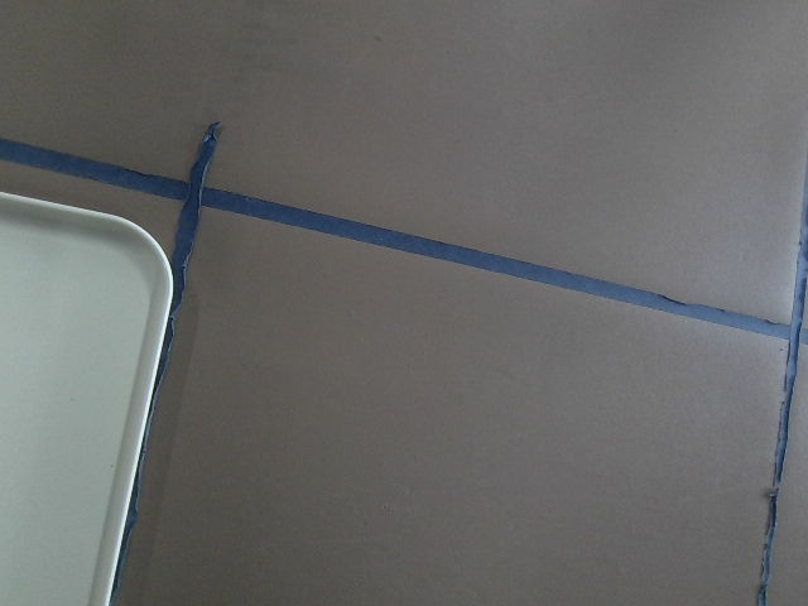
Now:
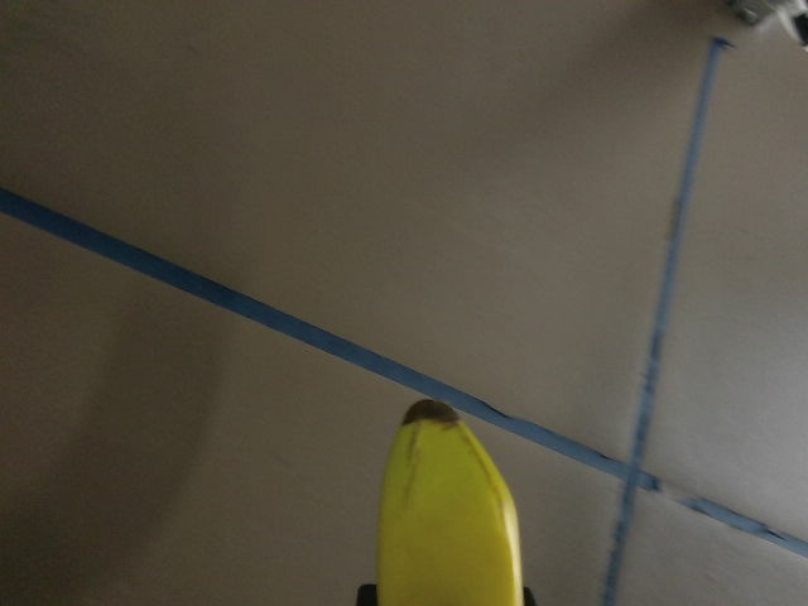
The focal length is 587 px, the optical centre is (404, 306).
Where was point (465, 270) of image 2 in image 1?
[578, 170]
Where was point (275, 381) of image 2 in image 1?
[441, 301]
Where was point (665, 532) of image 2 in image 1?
[784, 366]
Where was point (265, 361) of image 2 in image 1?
[429, 285]
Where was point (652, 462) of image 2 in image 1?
[765, 309]
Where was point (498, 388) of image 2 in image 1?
[624, 270]
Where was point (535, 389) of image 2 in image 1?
[656, 264]
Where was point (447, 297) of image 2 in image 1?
[567, 197]
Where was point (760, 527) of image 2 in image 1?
out of view
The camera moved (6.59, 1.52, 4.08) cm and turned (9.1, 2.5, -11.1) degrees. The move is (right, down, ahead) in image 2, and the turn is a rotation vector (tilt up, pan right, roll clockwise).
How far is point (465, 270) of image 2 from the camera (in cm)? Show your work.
Match in image 1: (578, 170)
Lens distortion: small
With the camera's turn undone = (578, 170) rotated by (-9.1, -2.5, 11.1) degrees = (561, 298)
Disparity in x = 561 - 465 = 96 px
Pixels from centre = 561 - 404 = 157 px
Depth = (focal length * move right - pixels from centre * move ahead) / disparity = (587 * 6.59 - 157 * 4.08) / 96 = (3868.33 - 640.56) / 96 = 3227.77 / 96 = 33.6 cm
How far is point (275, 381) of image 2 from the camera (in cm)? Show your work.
Match in image 1: (441, 301)
Lens distortion: small
With the camera's turn undone = (441, 301) rotated by (-9.1, -2.5, 11.1) degrees = (407, 399)
Disparity in x = 407 - 275 = 132 px
Pixels from centre = 407 - 404 = 3 px
Depth = (focal length * move right - pixels from centre * move ahead) / disparity = (587 * 6.59 - 3 * 4.08) / 132 = (3868.33 - 12.24) / 132 = 3856.09 / 132 = 29.2 cm
